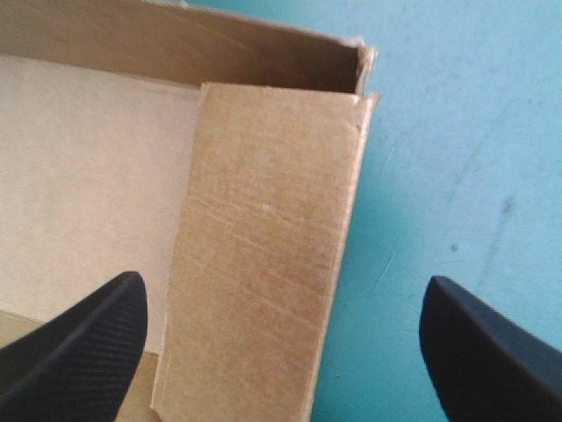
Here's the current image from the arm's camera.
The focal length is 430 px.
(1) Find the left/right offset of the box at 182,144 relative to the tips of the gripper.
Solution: The arm's lateral step to align the jaws with the box at 182,144 is 6.6 cm to the left.
